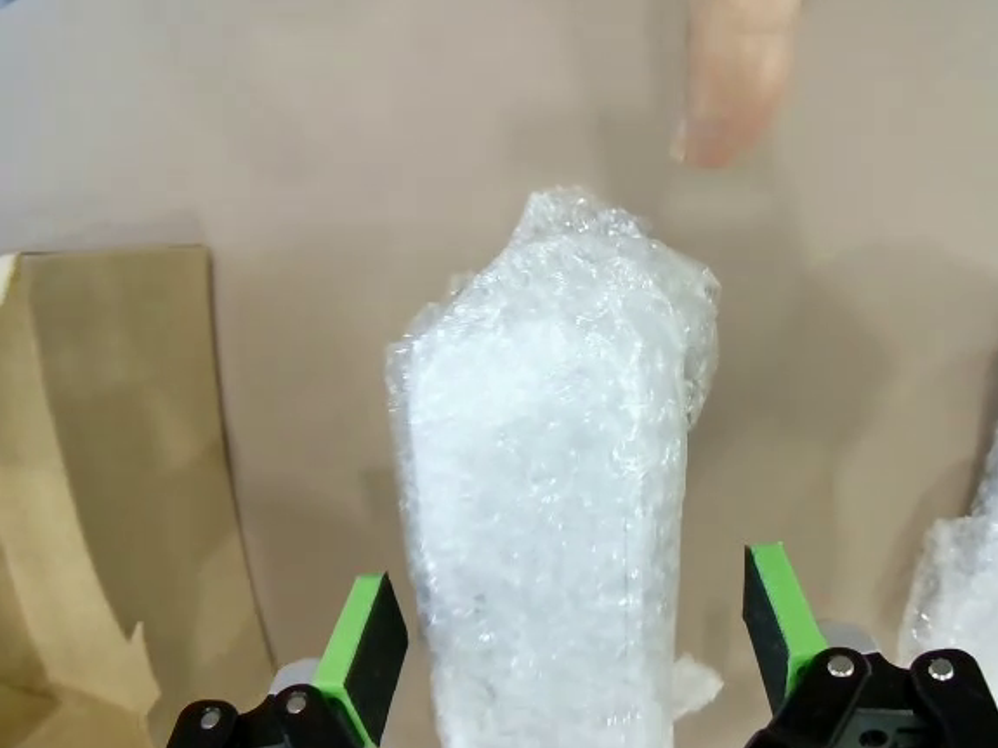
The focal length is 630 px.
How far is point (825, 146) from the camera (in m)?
0.171
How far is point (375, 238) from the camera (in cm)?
18.9
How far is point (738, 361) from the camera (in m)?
0.187
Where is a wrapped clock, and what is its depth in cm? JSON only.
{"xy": [552, 439], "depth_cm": 11.4}
